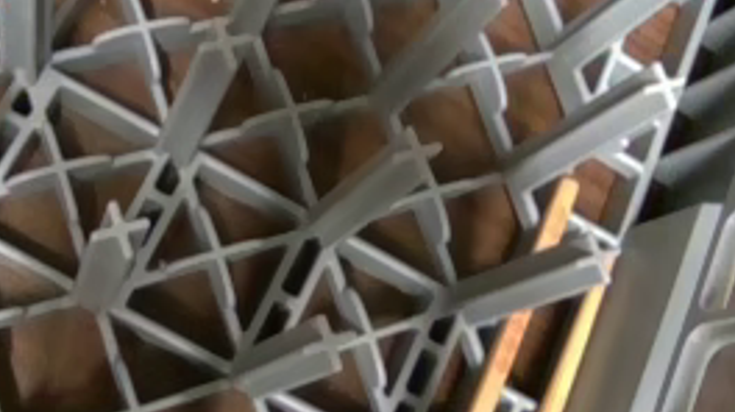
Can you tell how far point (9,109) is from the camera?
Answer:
26.4cm
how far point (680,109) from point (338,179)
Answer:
13.3cm
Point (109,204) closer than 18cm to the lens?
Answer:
no
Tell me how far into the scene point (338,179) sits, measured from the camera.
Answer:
30.4cm
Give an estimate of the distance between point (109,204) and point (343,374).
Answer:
9.0cm
